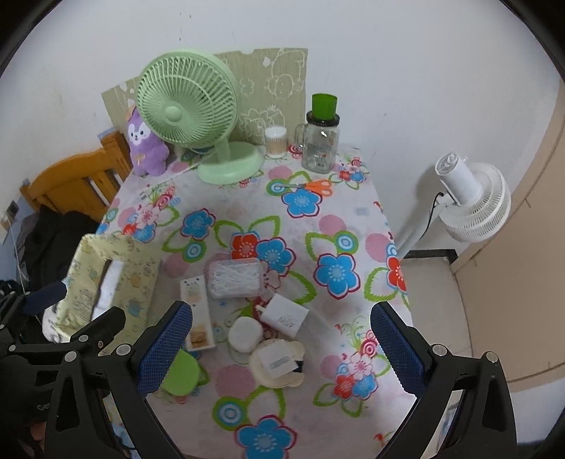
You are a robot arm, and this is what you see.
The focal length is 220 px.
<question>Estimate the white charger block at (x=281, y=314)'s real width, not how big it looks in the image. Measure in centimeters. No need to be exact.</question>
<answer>About 6 cm</answer>
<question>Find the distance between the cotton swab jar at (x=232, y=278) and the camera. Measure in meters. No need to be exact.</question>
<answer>About 0.34 m</answer>
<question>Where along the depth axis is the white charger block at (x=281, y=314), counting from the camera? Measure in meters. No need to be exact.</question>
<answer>About 0.30 m</answer>
